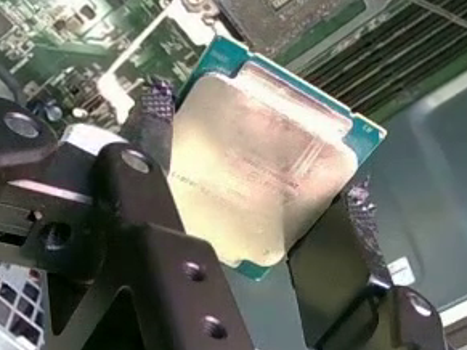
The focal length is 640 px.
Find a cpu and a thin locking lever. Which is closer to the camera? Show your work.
Cpu: at (263, 167), depth ≈ 14.5 cm
Thin locking lever: at (443, 15), depth ≈ 30.3 cm
Compare the depths: 14.5 < 30.3
Closer to the camera: cpu
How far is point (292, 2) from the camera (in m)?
0.302
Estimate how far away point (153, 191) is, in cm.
10.7
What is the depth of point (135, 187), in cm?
10.6
